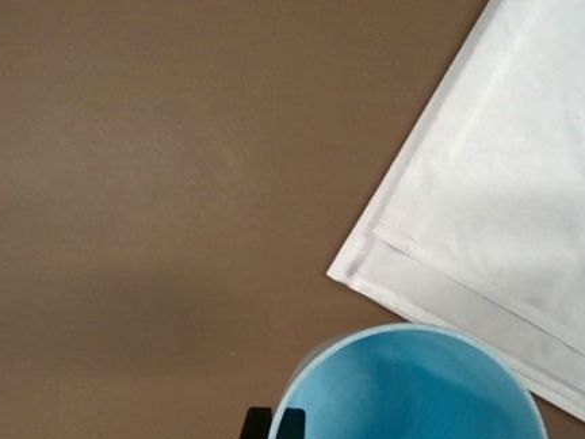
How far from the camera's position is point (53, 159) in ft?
1.219

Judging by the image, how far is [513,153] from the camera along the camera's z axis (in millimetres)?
350

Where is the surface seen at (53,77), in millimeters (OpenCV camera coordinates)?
(-163, -96, 368)

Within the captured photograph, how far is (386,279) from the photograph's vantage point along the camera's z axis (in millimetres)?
357

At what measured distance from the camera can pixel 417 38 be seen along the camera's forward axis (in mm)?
353

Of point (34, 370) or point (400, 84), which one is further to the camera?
point (34, 370)

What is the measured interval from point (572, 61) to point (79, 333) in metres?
0.388

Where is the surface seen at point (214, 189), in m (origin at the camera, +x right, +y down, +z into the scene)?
(-0.053, -0.020, 0.366)

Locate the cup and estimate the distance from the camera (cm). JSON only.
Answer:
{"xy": [427, 426], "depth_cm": 19.0}

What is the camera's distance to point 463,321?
14.03 inches

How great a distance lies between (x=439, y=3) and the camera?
351 millimetres

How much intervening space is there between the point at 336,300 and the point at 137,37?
0.224 metres

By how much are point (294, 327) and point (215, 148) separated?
0.445 ft

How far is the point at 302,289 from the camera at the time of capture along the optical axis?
1.202ft

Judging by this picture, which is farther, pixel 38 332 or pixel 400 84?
pixel 38 332

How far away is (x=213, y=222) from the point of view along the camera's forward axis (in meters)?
0.368

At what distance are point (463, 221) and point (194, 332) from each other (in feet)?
0.668
